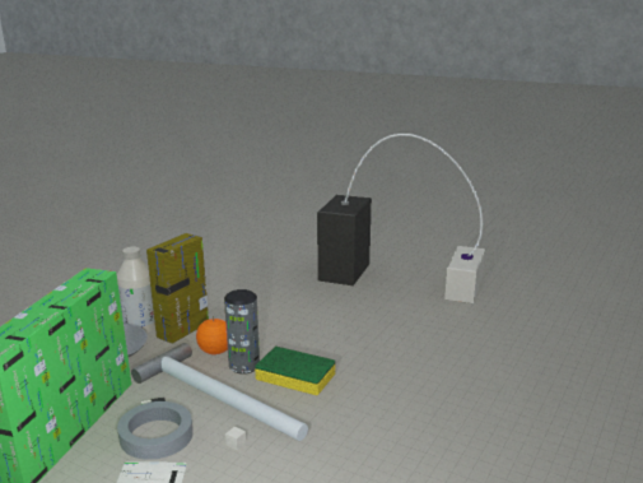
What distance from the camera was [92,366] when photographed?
3.237 ft

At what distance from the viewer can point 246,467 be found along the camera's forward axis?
91.8cm

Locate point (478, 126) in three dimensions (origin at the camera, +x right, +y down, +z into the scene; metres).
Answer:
(0.620, -0.453, 2.858)

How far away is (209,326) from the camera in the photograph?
117.0cm

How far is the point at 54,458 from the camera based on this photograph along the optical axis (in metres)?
0.912

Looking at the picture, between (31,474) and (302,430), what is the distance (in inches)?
14.39

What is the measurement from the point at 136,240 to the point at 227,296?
27.05 inches

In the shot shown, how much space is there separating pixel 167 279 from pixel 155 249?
5.6cm

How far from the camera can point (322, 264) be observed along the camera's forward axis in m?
1.462

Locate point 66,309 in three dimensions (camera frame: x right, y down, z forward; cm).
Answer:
(-34.3, 9.0, 91.6)

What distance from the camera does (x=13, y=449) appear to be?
2.739ft

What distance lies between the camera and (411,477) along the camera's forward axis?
90.4cm

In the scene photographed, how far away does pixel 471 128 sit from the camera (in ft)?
9.312

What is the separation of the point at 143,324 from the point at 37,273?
414 millimetres

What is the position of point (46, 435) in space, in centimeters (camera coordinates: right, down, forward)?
(-36.5, 25.6, 89.2)

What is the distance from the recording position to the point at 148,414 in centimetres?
100.5
